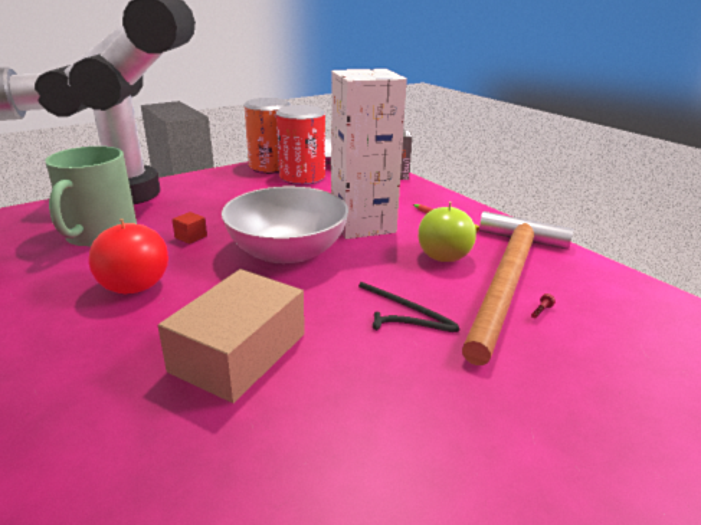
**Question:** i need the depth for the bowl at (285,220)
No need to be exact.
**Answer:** 644 mm

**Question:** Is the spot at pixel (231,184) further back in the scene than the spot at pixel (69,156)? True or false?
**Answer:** true

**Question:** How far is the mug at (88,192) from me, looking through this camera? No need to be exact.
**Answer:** 577 mm

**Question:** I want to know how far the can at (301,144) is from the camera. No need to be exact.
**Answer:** 756 mm

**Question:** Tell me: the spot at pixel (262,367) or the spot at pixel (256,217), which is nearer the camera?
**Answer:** the spot at pixel (262,367)

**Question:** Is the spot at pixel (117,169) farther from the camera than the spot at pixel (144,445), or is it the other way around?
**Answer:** the spot at pixel (117,169)

